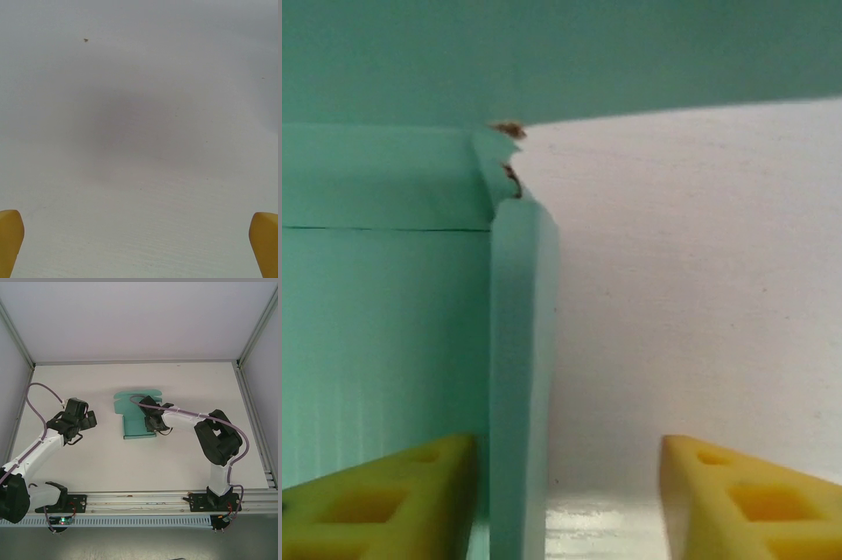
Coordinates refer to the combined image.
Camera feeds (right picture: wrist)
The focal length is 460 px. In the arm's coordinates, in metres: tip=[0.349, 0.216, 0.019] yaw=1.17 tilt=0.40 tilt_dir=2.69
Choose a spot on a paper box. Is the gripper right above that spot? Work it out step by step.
Paper box: at (335, 350)
Spot straight below the gripper: (574, 444)
Offset right in the picture ~ -0.050 m
Offset up in the picture ~ 0.020 m
Picture right, in the arm's axes = (cos(yaw), sin(yaw)) = (cos(1.17), sin(1.17)) = (0.390, 0.921)
Picture up, in the arm's axes = (-sin(yaw), cos(yaw)) = (-0.921, 0.390)
Move = offset right * picture right + offset up * picture up = -0.050 * (0.390, 0.921) + 0.020 * (-0.921, 0.390) = (-0.038, -0.038) m
Target = tip + move = (0.349, 0.216) + (-0.038, -0.038) = (0.311, 0.178) m
Distance to move = sqrt((-0.038)**2 + (-0.038)**2) = 0.054 m
Lined up (within 0.02 m)? 0.054 >= 0.02, so no
